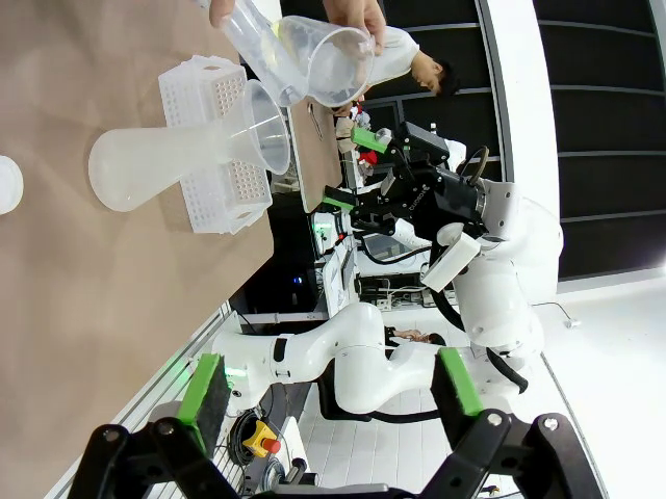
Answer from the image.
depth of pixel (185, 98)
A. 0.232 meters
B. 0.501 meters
B
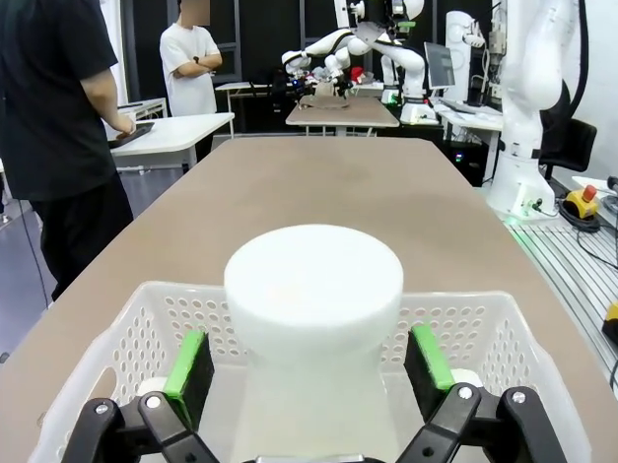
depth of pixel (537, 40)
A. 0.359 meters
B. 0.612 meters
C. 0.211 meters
B
